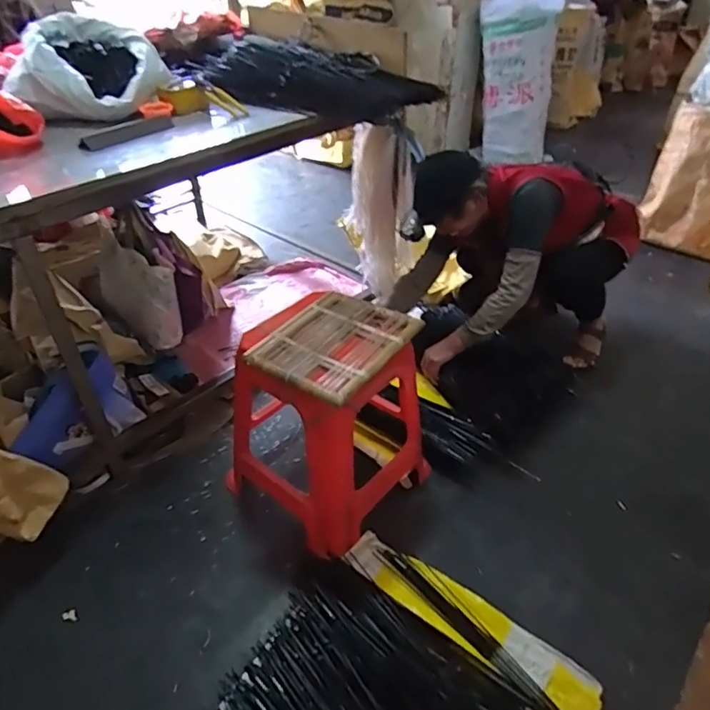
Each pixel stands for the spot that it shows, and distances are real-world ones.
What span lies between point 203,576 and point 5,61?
4.273ft

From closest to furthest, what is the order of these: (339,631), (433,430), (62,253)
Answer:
(339,631) → (433,430) → (62,253)

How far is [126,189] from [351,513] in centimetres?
79.7

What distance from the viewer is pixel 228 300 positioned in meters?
1.925

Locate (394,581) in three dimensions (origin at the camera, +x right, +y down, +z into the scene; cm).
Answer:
(8.4, 48.3, 114.0)

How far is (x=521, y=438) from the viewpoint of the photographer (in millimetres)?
1407

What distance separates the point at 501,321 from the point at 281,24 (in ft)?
3.775

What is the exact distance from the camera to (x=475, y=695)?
0.972 m

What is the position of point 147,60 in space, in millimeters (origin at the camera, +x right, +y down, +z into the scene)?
(-509, -722, 1313)

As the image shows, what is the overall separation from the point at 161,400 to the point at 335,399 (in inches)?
26.52

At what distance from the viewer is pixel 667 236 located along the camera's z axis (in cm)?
211.1

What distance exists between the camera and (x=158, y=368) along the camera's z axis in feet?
5.061

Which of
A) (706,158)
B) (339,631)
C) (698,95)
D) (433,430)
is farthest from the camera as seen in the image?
(698,95)

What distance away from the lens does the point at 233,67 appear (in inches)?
56.88

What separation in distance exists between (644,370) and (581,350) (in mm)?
204

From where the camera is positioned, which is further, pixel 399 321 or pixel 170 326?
pixel 170 326

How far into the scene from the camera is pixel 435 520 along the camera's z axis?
128.3 cm

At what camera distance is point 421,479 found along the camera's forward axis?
53.72 inches

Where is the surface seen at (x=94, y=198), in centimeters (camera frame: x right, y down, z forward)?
(-48.6, -29.3, 99.9)

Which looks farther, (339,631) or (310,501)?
(310,501)

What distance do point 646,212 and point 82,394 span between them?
2.121 m

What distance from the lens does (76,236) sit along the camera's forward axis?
1693mm

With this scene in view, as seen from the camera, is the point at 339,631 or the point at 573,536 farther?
the point at 573,536
